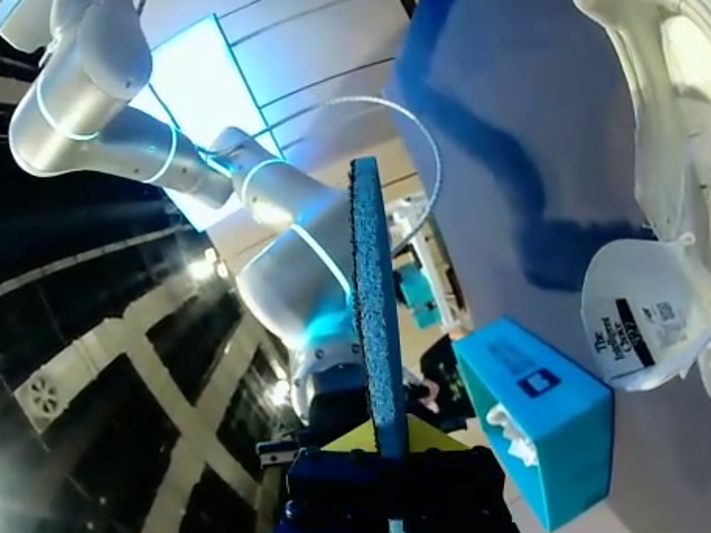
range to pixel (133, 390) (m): 3.16
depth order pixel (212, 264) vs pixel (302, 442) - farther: pixel (212, 264)
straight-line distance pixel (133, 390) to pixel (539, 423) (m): 4.32
